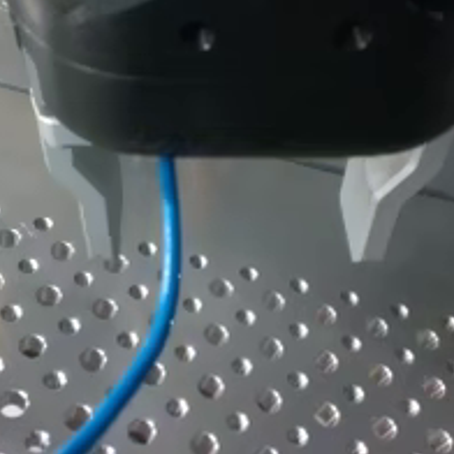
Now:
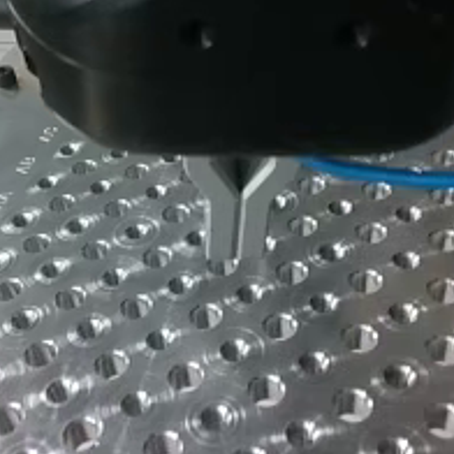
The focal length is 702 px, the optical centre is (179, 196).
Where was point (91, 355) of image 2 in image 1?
out of view
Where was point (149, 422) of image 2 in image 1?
out of view
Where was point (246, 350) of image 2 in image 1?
out of view
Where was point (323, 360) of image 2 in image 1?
out of view
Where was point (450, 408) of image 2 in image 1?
out of view
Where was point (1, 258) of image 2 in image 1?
out of view
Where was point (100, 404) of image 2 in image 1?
out of view
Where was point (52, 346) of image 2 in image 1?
out of view
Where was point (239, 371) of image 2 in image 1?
out of view
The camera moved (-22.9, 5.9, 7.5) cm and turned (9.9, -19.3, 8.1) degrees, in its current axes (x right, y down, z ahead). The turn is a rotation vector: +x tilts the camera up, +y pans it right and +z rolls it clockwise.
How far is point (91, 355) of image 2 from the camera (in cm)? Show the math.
Match in image 1: out of view, so can't triangulate
Depth by eye ~ 18.4 cm
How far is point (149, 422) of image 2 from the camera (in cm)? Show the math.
Match in image 1: out of view, so can't triangulate
Depth by eye ~ 16.6 cm
